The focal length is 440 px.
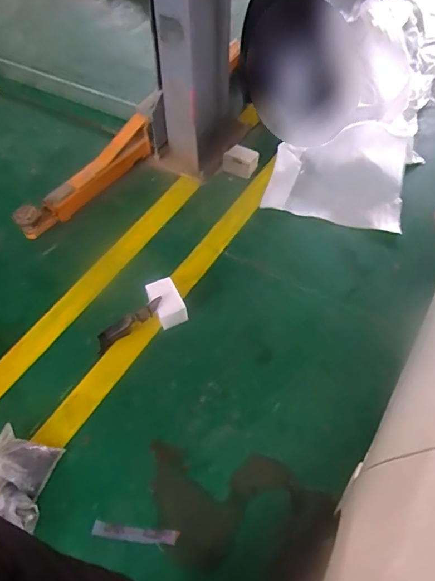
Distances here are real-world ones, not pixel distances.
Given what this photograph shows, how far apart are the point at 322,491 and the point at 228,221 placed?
1145 millimetres

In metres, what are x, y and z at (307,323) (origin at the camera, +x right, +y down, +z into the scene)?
(0.339, 0.129, 1.669)

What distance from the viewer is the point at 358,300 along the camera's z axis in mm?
1671

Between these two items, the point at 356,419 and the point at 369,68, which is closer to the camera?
the point at 356,419

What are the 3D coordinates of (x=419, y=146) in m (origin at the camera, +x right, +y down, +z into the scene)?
(1.043, -0.738, 2.396)

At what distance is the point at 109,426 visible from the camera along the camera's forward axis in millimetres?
1494

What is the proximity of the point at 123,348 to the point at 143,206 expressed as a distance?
822 millimetres

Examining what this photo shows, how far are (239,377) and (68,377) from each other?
639mm

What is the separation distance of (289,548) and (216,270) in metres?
1.052

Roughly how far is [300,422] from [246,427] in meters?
0.185

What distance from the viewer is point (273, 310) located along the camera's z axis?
5.656 ft

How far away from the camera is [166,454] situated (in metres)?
1.444

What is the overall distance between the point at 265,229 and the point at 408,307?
0.662 meters

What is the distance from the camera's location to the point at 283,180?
210.6 cm

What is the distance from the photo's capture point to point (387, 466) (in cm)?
79.1

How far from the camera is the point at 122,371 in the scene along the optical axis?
1.599 m

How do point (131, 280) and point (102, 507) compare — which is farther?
point (131, 280)

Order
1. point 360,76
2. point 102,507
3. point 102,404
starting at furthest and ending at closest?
point 360,76 → point 102,404 → point 102,507

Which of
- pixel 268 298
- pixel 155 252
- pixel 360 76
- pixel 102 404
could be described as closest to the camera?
pixel 102 404

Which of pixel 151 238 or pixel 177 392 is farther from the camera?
pixel 151 238

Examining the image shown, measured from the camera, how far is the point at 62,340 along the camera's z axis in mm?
1638

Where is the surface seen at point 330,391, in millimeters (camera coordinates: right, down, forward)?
(388, 351, 1501)

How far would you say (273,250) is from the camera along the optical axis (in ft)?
6.064
